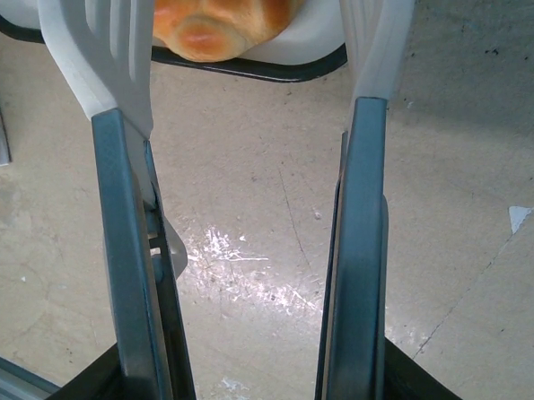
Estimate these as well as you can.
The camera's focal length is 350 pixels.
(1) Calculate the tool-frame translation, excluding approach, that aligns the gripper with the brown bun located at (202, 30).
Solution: 25 mm to the left, then 73 mm up.
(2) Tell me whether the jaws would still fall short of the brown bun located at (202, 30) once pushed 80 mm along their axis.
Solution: Yes.
